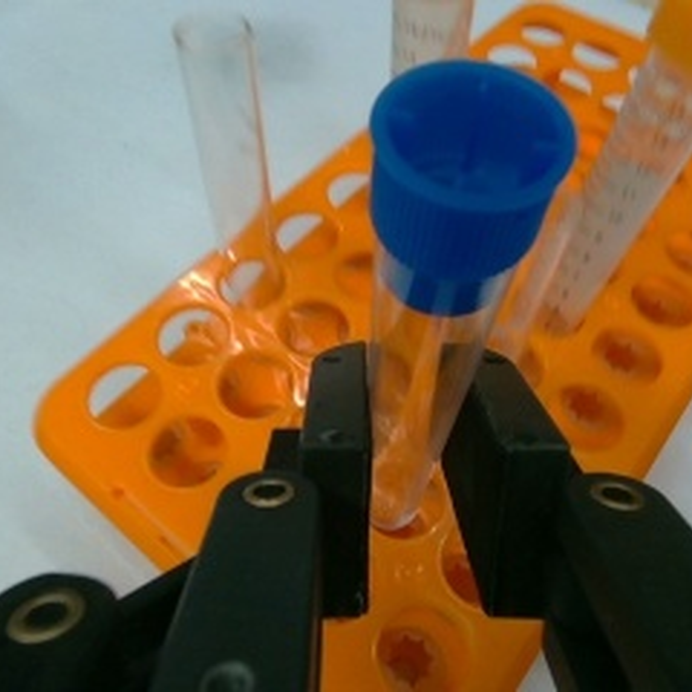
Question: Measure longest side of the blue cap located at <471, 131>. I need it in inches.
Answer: 0.8 in.

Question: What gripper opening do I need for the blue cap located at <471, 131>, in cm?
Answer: 1.4 cm.

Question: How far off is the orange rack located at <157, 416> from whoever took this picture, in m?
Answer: 0.149 m.

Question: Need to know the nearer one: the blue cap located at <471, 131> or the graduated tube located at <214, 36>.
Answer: The blue cap.

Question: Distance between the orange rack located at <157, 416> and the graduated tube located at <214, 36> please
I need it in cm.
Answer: 8.4 cm.

